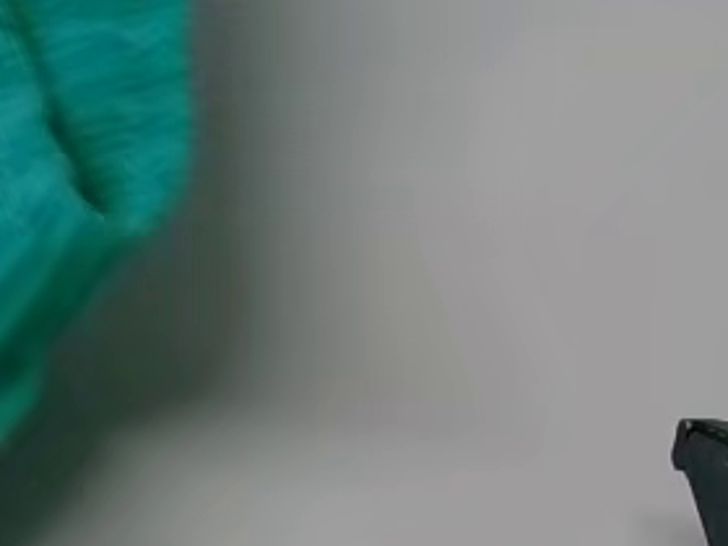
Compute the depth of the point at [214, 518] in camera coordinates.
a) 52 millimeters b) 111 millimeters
b
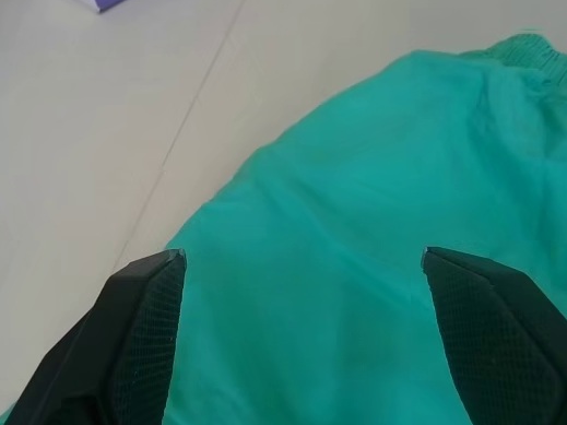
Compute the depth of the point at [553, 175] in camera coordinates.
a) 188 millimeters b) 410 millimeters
a
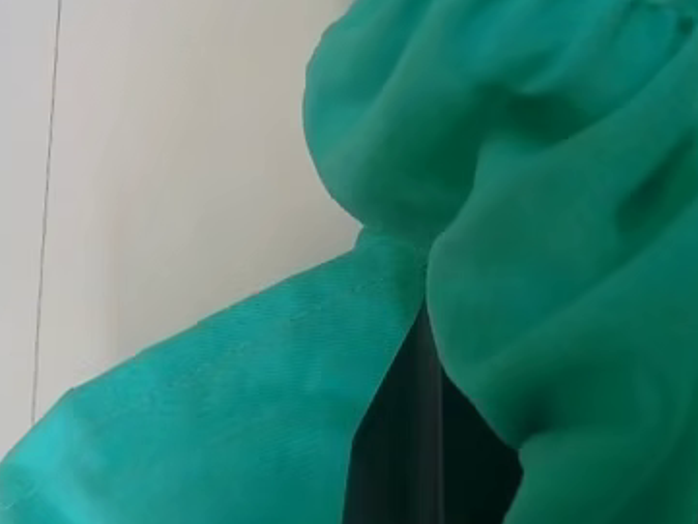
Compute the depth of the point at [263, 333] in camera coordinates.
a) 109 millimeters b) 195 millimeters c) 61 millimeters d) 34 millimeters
a
